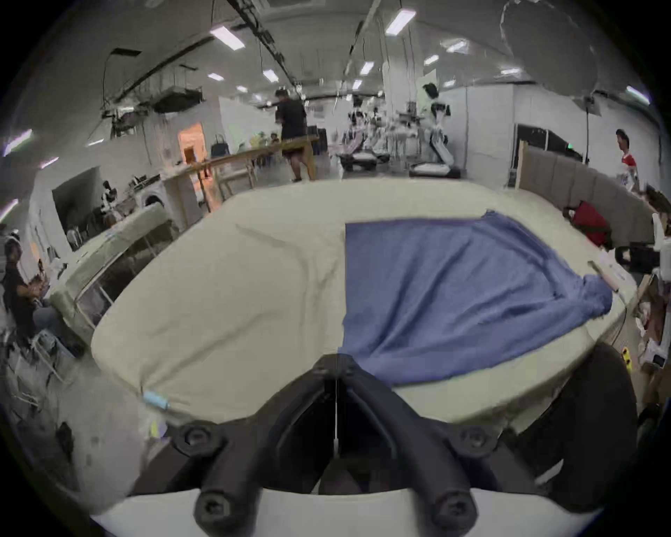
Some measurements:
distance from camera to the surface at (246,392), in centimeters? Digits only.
19.6
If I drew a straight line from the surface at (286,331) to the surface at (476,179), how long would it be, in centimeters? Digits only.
367.6
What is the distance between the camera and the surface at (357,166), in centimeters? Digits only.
341.6
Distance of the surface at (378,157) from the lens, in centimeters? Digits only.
419.4
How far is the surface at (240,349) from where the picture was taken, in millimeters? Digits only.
249
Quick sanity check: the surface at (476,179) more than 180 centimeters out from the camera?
Yes
